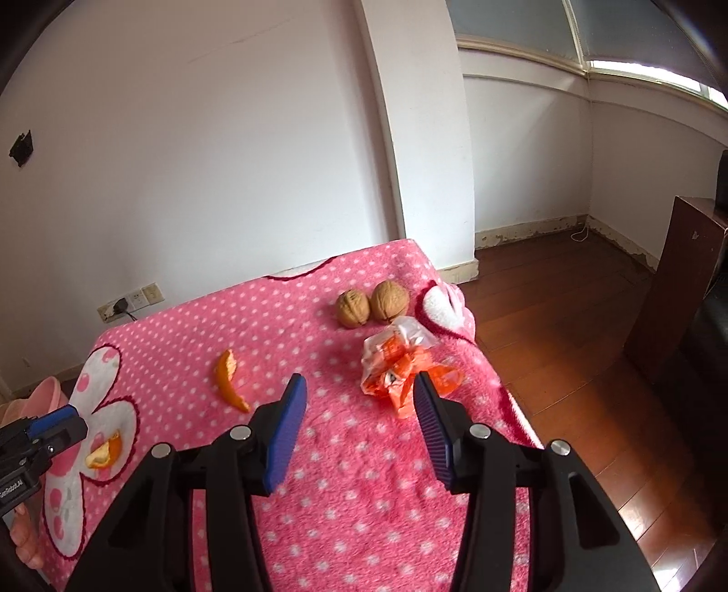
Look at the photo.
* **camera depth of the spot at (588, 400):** 58.0 centimeters
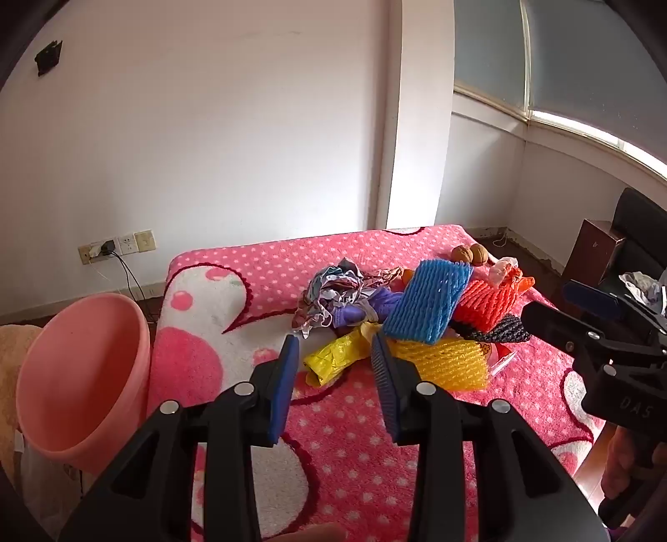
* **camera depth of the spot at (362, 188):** 105.9 centimeters
